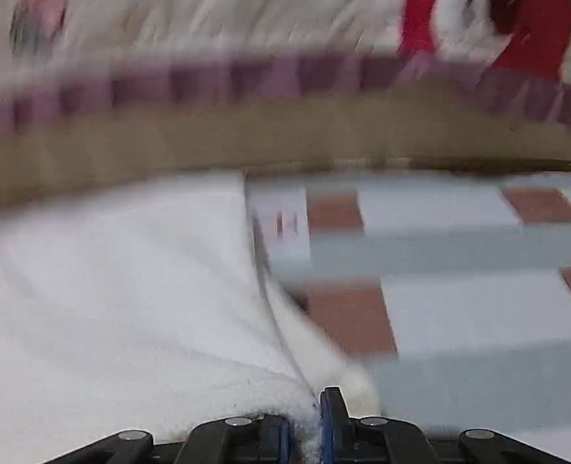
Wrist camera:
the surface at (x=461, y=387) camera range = 25.7 centimeters
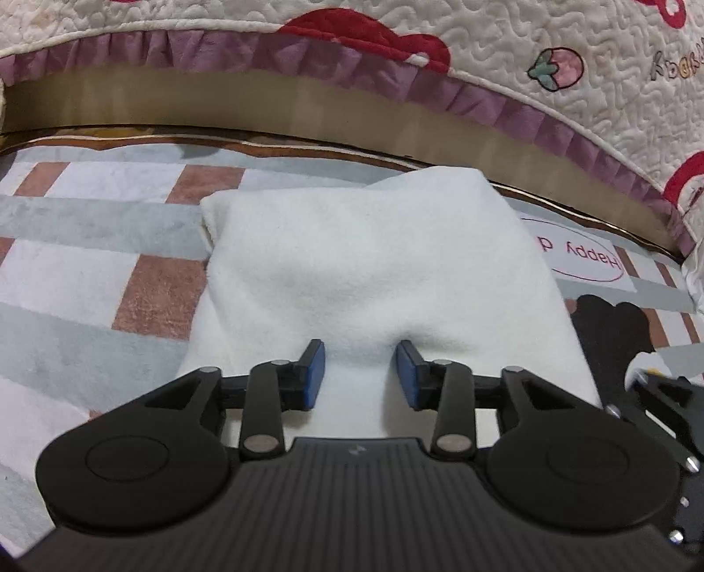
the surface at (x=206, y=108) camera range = 33.3 centimeters
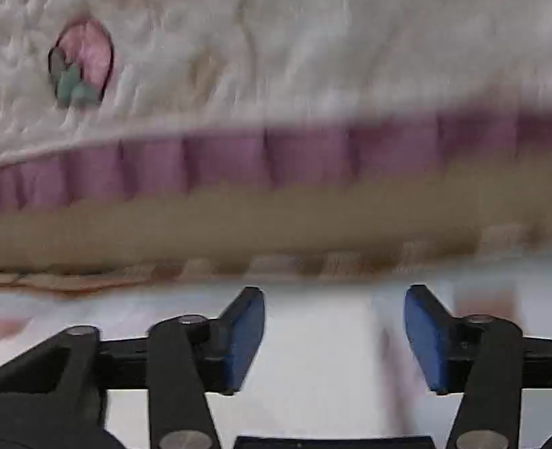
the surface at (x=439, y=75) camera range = 27.9 centimeters
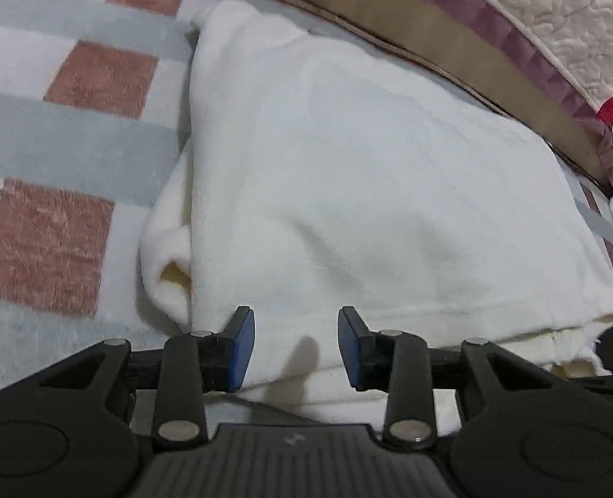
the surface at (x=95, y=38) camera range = 23.5 centimeters
